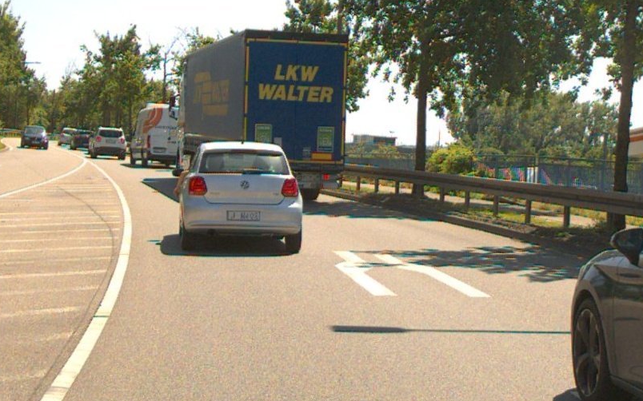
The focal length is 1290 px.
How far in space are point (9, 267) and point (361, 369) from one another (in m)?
7.29

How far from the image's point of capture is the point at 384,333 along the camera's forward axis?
10433mm

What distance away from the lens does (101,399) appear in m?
7.57

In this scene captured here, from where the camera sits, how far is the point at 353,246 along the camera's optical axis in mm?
19054

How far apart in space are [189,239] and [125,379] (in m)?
8.97

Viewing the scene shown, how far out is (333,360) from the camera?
9010mm

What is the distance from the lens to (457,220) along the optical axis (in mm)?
25493

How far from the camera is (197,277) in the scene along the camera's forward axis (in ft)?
46.9

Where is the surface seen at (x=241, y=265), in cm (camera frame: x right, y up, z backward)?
(-98, -76, -1580)

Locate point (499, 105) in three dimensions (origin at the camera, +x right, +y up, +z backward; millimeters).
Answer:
(4145, 2117, -30128)

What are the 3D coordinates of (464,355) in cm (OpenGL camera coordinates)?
(103, -108, -946)

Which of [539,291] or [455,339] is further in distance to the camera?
[539,291]

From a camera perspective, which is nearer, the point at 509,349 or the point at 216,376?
the point at 216,376

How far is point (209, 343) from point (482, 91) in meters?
20.9

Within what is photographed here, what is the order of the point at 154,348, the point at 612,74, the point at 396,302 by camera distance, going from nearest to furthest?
the point at 154,348 → the point at 396,302 → the point at 612,74

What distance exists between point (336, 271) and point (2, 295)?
14.6ft

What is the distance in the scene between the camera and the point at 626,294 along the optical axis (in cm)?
721

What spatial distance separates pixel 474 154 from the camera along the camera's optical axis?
38.4 metres

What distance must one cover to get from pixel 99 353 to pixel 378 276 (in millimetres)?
6019

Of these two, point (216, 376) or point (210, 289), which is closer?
point (216, 376)

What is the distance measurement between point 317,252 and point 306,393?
33.2ft

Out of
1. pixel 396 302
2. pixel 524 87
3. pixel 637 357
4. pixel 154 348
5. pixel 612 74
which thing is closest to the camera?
pixel 637 357

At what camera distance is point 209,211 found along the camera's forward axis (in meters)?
17.0
